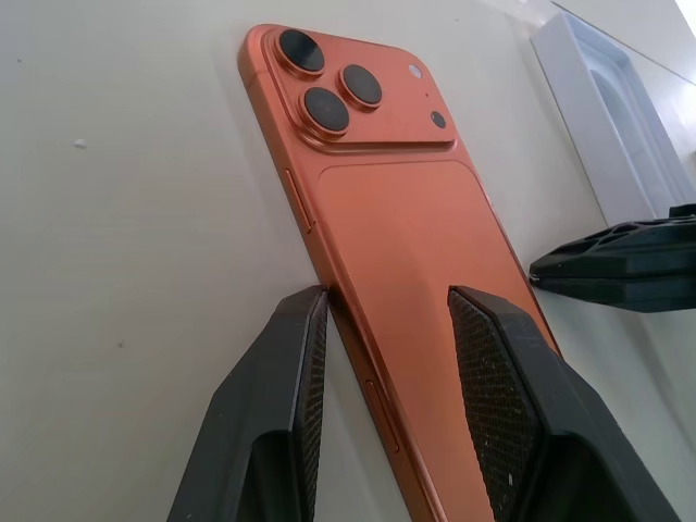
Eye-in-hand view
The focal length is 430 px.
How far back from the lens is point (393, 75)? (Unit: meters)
0.150 m
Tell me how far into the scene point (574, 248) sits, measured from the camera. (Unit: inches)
6.6 in
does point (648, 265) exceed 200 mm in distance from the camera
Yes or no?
no
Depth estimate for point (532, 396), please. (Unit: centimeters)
6.1 cm
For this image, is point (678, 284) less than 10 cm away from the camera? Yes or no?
no
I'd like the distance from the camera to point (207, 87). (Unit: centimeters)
11.7 cm
